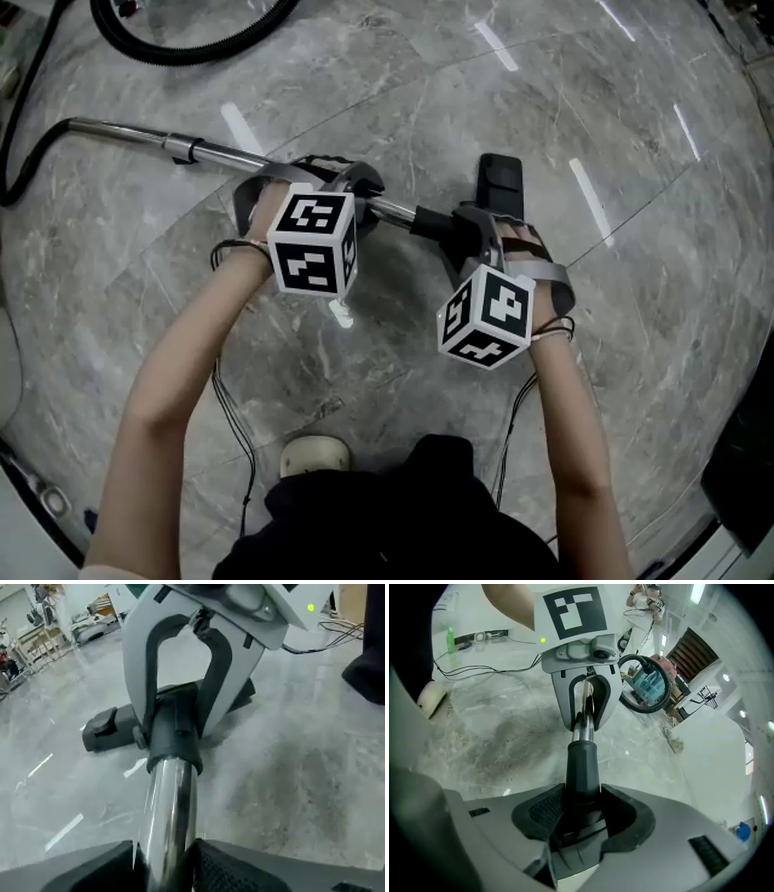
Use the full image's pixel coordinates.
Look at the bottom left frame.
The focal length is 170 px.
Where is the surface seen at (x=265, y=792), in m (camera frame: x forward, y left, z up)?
(0.156, -0.071, -0.051)

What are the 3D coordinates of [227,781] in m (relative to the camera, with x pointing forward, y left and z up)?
(0.169, -0.036, -0.044)

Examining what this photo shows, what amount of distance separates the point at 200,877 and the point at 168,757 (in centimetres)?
7.7

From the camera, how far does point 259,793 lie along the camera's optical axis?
0.512 ft

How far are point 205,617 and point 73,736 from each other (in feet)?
0.97

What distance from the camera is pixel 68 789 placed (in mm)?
184

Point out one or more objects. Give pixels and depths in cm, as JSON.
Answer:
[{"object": "chrome tube", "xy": [168, 828], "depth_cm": 8.7}]

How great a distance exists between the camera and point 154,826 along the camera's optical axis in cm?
8.7

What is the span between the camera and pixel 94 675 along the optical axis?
510 mm

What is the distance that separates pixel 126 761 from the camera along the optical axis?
0.676ft

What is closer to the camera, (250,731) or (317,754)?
(317,754)

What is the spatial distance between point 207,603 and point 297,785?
0.17 m

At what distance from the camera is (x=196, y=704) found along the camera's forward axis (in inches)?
6.28

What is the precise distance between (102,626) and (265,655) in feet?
5.62

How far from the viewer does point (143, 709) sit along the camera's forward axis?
13.8cm

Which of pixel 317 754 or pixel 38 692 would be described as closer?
pixel 317 754

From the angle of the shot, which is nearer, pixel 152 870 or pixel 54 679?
pixel 152 870

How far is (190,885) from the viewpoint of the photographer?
0.07 metres
